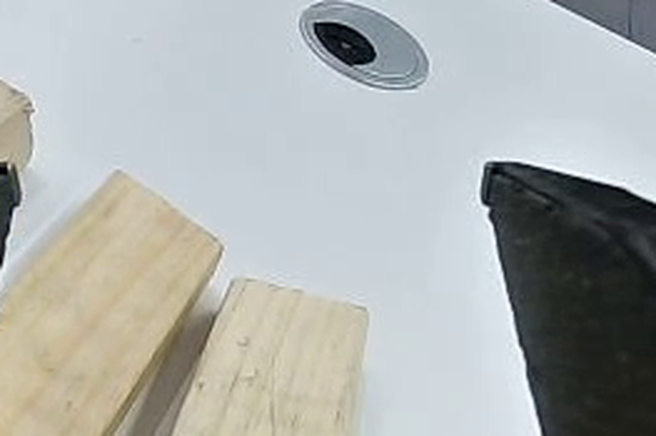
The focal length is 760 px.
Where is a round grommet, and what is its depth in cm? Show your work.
Pixel: (362, 43)
Edge pixels: (302, 14), (425, 75)
Apparent span = √((425 - 302)² + (75 - 14)²) = 137 px
Real span ≈ 5.9 cm
Distance from the camera = focal length · real span / apparent span = 760 · 5.9 / 137 = 32.7 cm
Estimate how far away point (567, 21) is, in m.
0.401
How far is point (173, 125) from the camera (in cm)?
25.1
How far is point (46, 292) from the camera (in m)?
0.165
